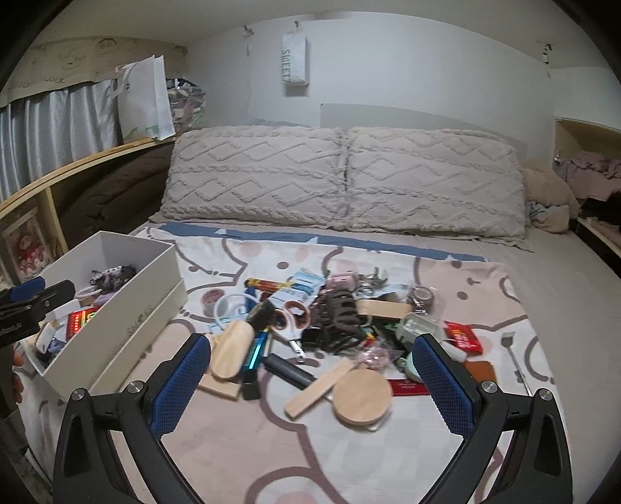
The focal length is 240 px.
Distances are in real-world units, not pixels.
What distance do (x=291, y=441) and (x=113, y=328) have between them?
0.263m

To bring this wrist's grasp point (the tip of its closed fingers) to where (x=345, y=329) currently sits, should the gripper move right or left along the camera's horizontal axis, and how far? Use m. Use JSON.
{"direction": "right", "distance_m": 0.040}

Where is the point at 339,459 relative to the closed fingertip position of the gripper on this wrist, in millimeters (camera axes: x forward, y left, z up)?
(54, -26, -157)

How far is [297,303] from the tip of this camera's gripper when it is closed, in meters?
0.230

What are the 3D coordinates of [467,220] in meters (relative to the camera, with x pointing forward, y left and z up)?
(0.612, -0.472, 0.144)

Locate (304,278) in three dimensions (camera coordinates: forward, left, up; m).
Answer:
(0.415, 0.014, -0.020)

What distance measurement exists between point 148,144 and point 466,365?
111.9cm

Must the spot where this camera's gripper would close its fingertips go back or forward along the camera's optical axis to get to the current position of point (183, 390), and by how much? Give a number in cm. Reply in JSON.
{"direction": "back", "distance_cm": 5.3}

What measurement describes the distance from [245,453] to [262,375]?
107 mm

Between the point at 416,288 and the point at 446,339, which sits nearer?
the point at 446,339

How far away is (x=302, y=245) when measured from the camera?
51.5 cm

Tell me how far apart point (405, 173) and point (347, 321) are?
0.567m

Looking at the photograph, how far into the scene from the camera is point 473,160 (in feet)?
2.002

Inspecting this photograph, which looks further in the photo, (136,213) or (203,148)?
(203,148)

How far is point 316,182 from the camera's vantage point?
0.703 metres

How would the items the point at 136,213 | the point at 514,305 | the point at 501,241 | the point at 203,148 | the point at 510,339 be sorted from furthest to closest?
the point at 203,148
the point at 136,213
the point at 501,241
the point at 514,305
the point at 510,339

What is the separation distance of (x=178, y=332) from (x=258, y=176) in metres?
0.535

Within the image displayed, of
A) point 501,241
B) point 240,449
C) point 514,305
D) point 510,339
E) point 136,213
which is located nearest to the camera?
point 240,449

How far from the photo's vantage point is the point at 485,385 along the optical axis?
6.1 cm

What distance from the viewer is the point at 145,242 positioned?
1.203 feet

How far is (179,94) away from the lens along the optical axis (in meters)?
0.707

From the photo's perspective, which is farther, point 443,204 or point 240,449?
point 443,204

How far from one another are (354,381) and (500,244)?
680 millimetres

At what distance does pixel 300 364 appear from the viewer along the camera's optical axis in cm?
29.7

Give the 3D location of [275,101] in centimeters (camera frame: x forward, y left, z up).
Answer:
(101.3, 19.1, 85.5)

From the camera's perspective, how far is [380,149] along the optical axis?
692 millimetres

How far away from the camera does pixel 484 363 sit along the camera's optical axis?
0.251 meters
